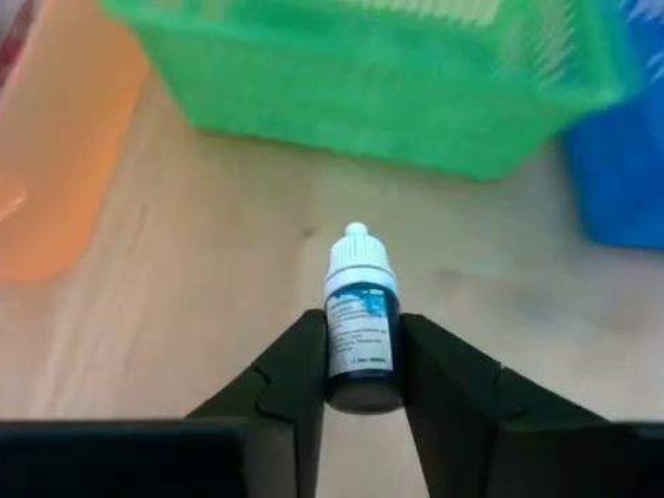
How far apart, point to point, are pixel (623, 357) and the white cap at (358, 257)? 10.3 centimetres.
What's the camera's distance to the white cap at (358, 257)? 10.8 centimetres.
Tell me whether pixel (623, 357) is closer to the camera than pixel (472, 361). No.
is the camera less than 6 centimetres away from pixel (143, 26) No.
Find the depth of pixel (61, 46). 18.5 centimetres.
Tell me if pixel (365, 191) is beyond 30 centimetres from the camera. No.
